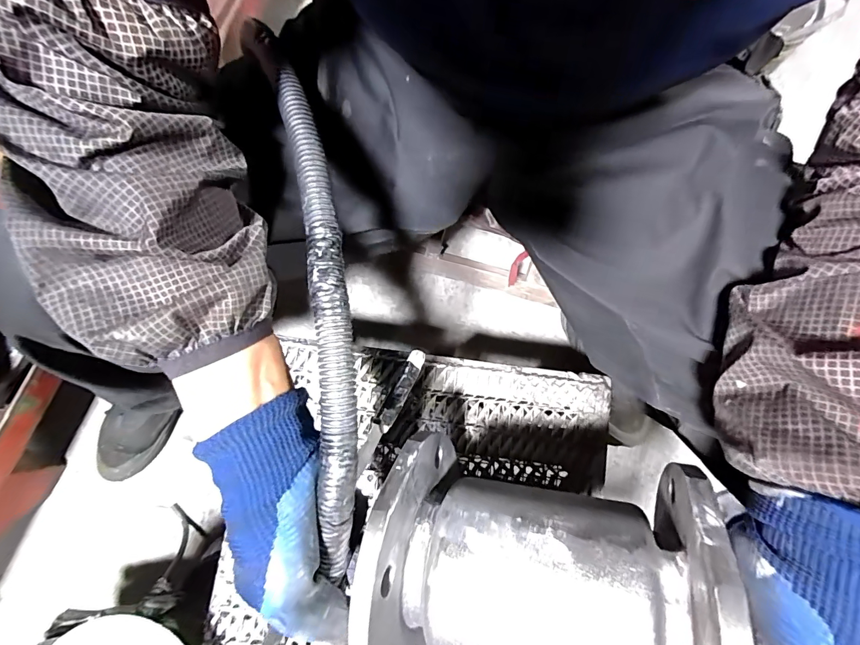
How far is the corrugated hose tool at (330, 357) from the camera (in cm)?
23.9
